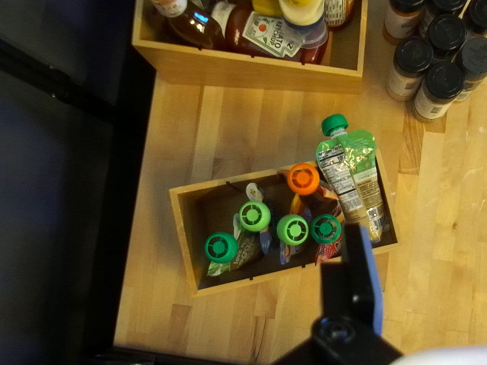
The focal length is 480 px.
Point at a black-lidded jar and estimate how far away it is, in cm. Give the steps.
Location: (413, 53)
Edge pixels: (393, 61), (423, 76)
Size in the image = √((423 − 393)² + (76 − 61)²) = 34 px
Actual size ≈ 4.0 cm
Distance from the camera = focal length × actual size ÷ size in the image = 480 × 4.0 ÷ 34 = 56.5 cm
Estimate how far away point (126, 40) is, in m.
0.899
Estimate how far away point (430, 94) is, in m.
0.552
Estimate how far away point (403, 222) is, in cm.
63.6
